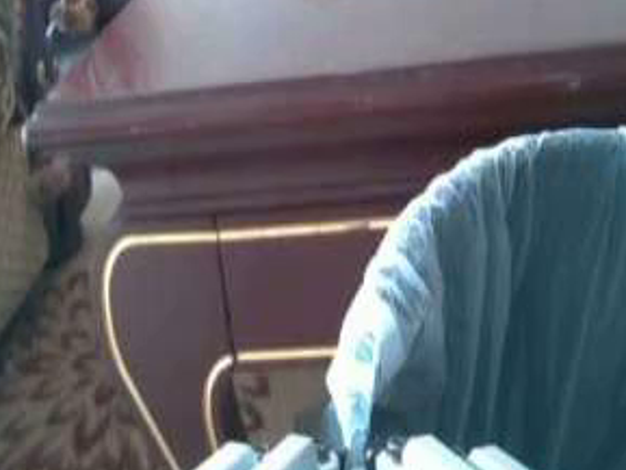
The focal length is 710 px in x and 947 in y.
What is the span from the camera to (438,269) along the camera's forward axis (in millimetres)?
225

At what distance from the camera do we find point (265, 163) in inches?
22.08

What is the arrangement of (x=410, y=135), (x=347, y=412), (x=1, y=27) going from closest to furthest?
(x=347, y=412), (x=410, y=135), (x=1, y=27)

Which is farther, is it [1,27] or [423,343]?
[1,27]

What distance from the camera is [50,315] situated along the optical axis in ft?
4.335

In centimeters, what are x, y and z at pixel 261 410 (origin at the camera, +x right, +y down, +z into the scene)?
(-7.8, 19.1, 104.1)

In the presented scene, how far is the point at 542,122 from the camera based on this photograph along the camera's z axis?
503 millimetres

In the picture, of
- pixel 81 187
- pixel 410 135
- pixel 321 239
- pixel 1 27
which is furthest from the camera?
pixel 81 187

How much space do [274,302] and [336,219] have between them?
0.083 metres

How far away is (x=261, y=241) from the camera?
59.8 centimetres

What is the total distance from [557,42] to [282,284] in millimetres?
268

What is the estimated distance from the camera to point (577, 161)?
0.798 ft

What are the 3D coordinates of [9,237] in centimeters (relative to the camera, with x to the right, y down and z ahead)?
(-52.9, 0.1, 122.0)

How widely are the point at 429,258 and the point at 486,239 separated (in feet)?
0.097

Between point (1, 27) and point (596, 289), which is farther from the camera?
point (1, 27)

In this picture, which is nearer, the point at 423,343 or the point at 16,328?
the point at 423,343

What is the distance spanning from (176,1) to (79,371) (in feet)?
2.168

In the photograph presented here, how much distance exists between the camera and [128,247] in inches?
24.09

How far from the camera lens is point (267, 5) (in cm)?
65.7

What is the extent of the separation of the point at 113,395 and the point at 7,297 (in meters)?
0.253

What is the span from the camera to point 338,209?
1.907ft

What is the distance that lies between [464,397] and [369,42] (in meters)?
0.347

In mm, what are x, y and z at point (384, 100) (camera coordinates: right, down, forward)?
(51, -73, 505)
